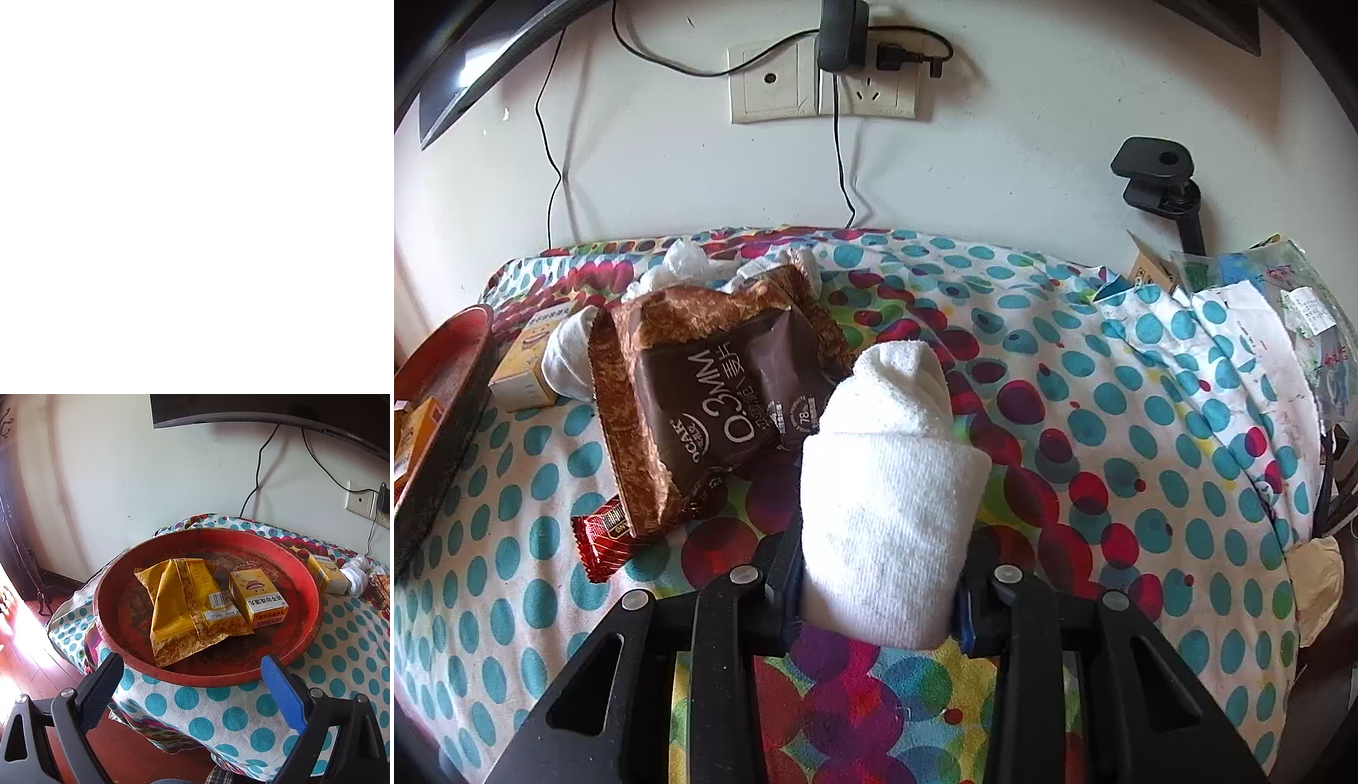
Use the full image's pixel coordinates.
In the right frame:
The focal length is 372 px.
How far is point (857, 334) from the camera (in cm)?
21.9
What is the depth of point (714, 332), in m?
0.14
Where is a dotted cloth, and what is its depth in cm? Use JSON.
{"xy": [1087, 374], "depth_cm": 20.4}
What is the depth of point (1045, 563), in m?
0.13
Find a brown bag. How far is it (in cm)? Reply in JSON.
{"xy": [720, 386], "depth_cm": 13.6}
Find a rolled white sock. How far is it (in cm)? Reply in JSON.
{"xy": [888, 484], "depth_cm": 8.1}
